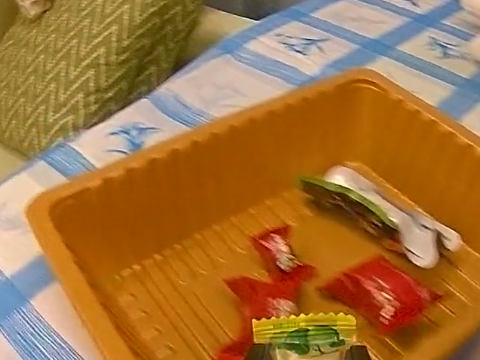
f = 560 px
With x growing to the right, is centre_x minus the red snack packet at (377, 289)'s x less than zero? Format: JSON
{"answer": "yes"}

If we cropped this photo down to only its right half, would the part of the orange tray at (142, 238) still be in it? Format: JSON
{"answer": "no"}

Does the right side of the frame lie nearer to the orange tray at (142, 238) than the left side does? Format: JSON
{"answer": "no"}

